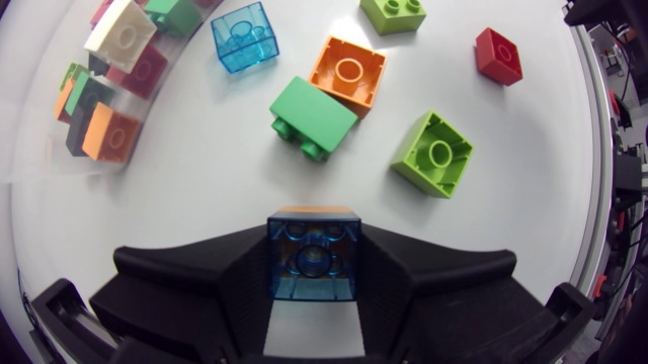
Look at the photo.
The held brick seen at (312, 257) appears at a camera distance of 8 cm.
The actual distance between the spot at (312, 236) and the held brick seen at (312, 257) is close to 1 cm.
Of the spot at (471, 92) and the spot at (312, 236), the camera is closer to the spot at (312, 236).
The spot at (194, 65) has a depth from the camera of 13 cm.
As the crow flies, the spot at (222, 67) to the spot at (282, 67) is 4 cm.
